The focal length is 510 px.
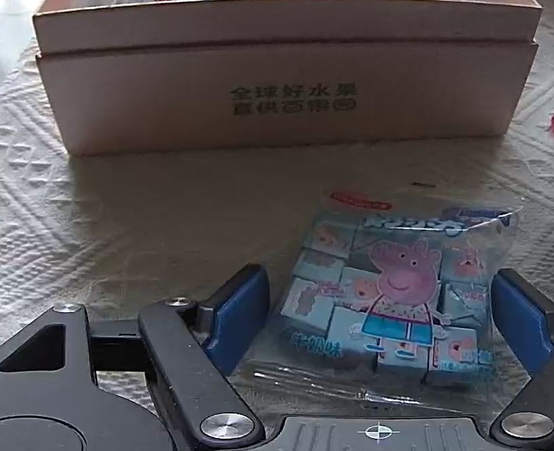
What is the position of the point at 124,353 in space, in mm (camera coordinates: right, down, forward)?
(-31, 26, 96)

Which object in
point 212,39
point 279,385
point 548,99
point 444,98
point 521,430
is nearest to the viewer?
point 521,430

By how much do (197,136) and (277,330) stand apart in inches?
3.47

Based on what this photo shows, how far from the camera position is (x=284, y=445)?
6.3cm

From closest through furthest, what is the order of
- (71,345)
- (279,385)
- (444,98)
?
(71,345), (279,385), (444,98)

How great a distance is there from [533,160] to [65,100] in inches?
7.82

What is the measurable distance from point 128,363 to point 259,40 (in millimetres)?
118

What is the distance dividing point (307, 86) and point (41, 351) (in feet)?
0.45

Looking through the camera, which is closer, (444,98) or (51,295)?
(51,295)

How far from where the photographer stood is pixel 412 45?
17.0 centimetres

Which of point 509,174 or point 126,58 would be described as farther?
point 509,174

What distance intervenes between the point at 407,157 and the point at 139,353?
0.15 m

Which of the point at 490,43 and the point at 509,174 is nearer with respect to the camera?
the point at 490,43

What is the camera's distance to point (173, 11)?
0.16 m

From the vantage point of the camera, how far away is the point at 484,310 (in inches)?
5.63

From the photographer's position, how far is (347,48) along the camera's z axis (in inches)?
6.79

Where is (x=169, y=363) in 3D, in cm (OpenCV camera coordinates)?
(-1.9, 2.3, 8.3)

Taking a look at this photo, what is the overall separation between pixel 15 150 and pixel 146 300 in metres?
0.10

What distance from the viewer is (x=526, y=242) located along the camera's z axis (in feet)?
0.58

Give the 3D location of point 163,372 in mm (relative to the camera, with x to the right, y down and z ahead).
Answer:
(-19, 24, 81)

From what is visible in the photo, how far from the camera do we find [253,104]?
0.19 meters

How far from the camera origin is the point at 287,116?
0.20 meters

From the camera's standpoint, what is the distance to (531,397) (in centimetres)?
6.6
